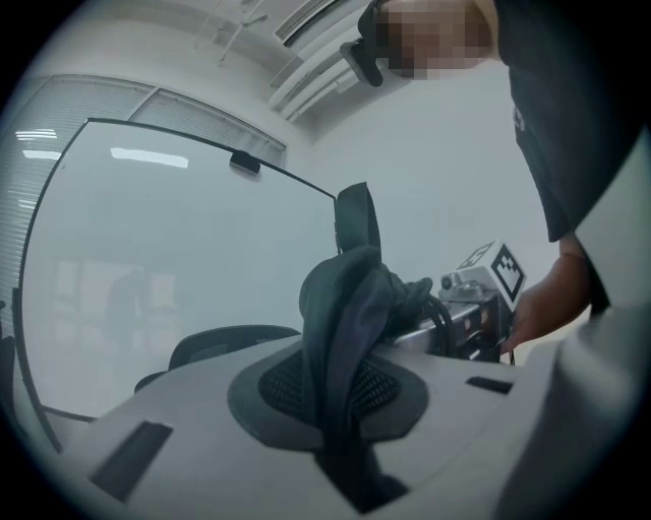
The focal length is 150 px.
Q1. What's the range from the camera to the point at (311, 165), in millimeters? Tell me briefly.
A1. The camera is separated from the point at (311, 165) by 1285 mm.

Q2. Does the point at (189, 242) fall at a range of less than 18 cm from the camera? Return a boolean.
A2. false

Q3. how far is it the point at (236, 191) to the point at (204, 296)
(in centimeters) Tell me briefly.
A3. Between the point at (236, 191) and the point at (204, 296), the distance is 35.4 cm.

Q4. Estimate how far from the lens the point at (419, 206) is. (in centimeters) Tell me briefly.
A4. In camera coordinates, the point at (419, 206) has a depth of 72.6 cm.

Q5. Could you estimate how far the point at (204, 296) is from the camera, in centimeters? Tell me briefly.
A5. The distance from the camera to the point at (204, 296) is 35.9 cm.

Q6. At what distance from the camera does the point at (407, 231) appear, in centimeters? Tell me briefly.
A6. From the viewpoint of this photo, the point at (407, 231) is 75.8 cm away.

